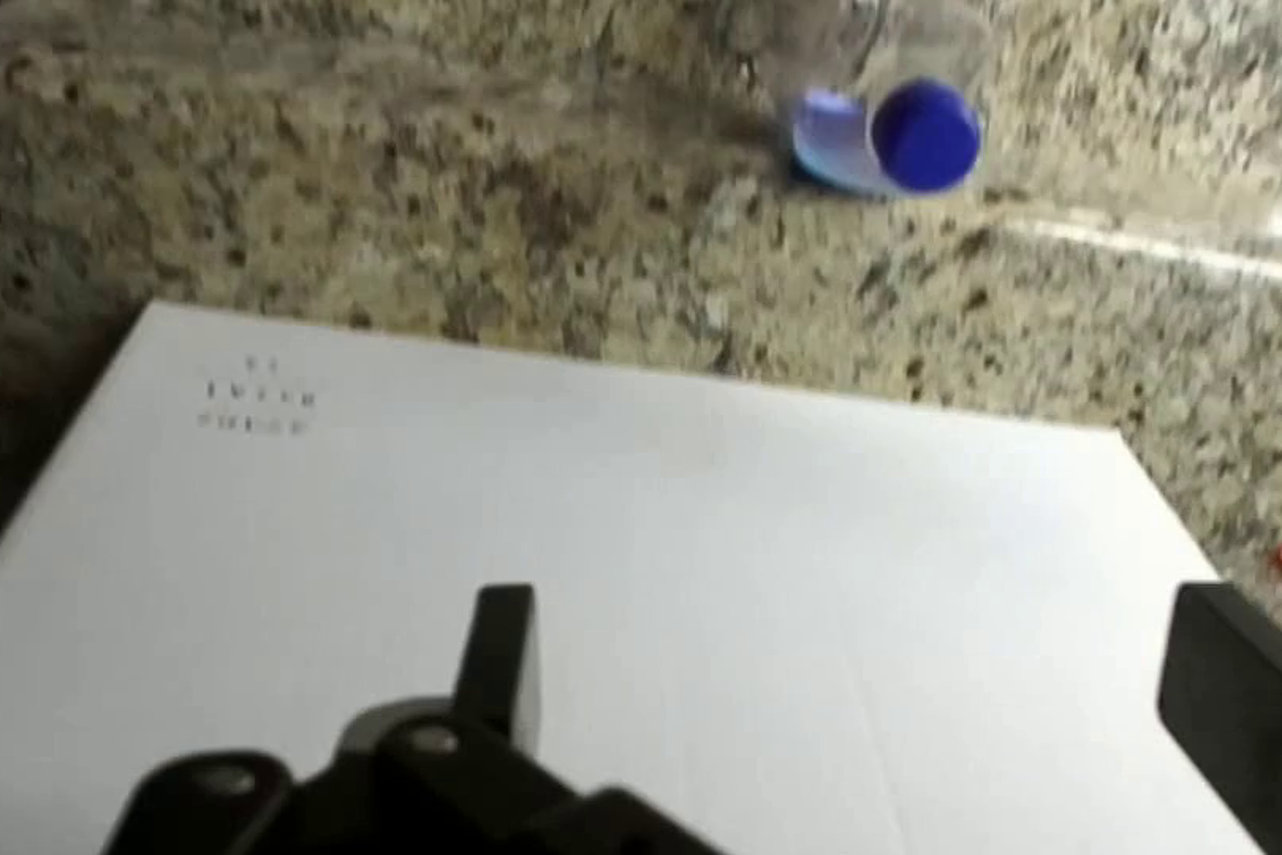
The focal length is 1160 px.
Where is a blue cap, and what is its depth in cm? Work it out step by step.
Pixel: (926, 125)
Edge pixels: (901, 85), (951, 186)
Size in the image = √((951 − 901)² + (186 − 85)²) = 113 px
Real size ≈ 3.4 cm
Depth = focal length × real size / size in the image = 1160 × 3.4 / 113 = 34.9 cm
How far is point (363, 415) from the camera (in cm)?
39.5
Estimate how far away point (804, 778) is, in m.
0.301
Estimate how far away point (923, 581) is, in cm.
37.9
